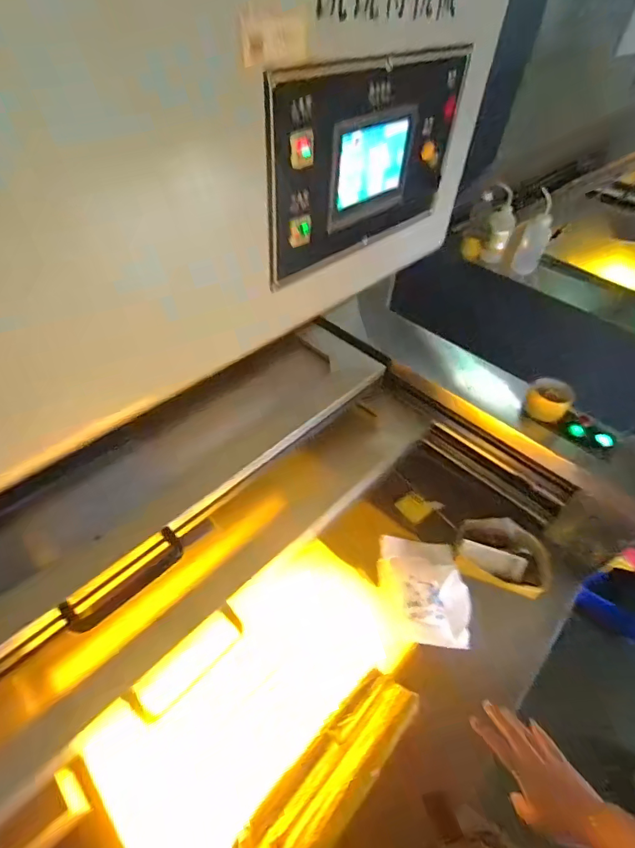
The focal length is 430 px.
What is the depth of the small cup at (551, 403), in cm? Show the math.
Edge pixels: (523, 401), (574, 400)
Actual size ≈ 11.0 cm
Size in pixels = √((574 - 523)² + (401 - 400)²) = 51 px
Distance from the camera = focal length × actual size / size in pixels = 430 × 11.0 / 51 = 92.7 cm
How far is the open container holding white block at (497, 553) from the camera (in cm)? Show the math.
Edge pixels: (455, 538), (552, 572)
Actual size ≈ 23.6 cm
Size in pixels = √((552 - 455)² + (572 - 538)²) = 103 px
Distance from the camera = focal length × actual size / size in pixels = 430 × 23.6 / 103 = 98.5 cm
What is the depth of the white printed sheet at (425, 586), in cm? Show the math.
Edge pixels: (423, 542), (423, 645)
Actual size ≈ 21.6 cm
Size in pixels = 645 - 542 = 103 px
Distance from the camera = focal length × actual size / size in pixels = 430 × 21.6 / 103 = 90.2 cm
